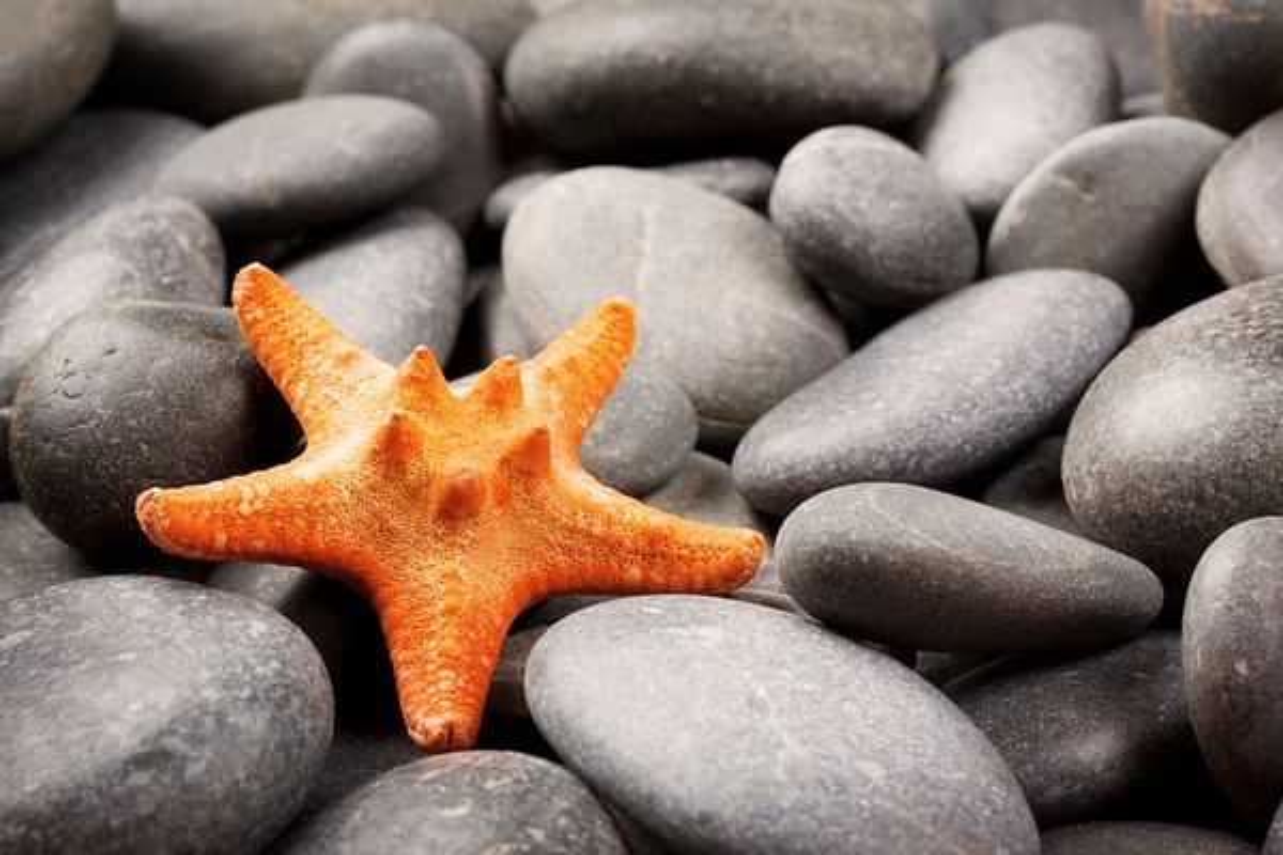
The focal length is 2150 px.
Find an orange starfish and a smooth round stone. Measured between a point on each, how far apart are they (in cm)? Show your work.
Orange starfish: pixel (441, 496), depth: about 31.0 cm
Smooth round stone: pixel (939, 390), depth: about 35.9 cm
Difference across the image: about 8.0 cm
Depth difference = 35.9 - 31.0 = 4.9 cm
Distance = sqrt(difference across the image^2 + depth difference^2) = sqrt(8.0^2 + 4.9^2) = 9.4 cm
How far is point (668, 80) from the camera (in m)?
0.438
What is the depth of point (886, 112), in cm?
44.7
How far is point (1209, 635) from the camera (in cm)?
28.7
